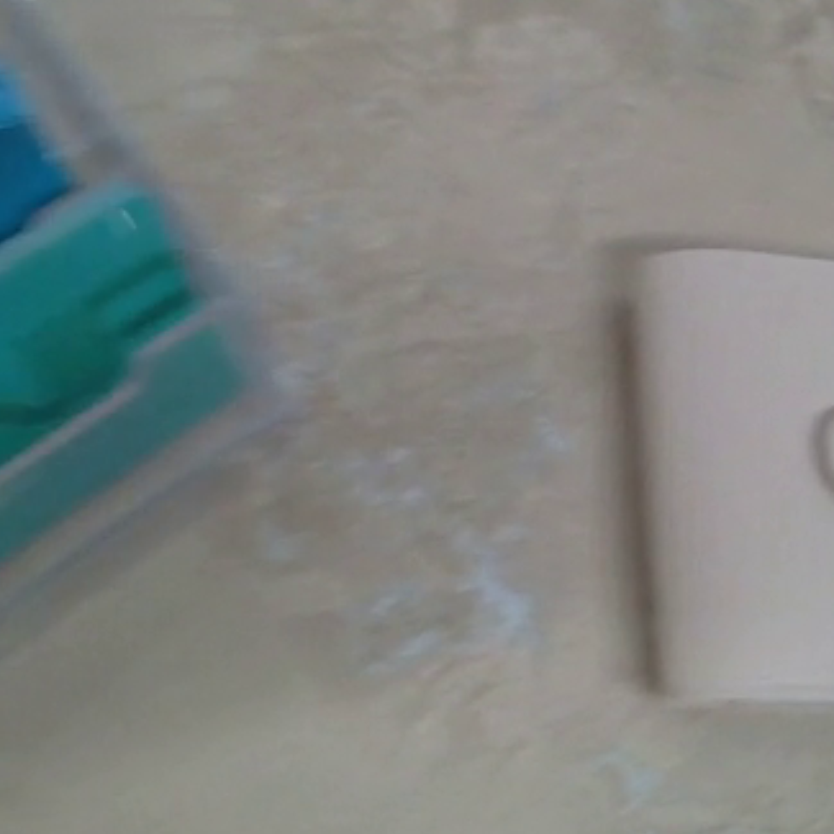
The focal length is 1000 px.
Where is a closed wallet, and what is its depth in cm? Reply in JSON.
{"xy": [781, 478], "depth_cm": 22.9}
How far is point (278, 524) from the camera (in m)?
0.23
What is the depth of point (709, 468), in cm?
23.2
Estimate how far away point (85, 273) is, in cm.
19.3
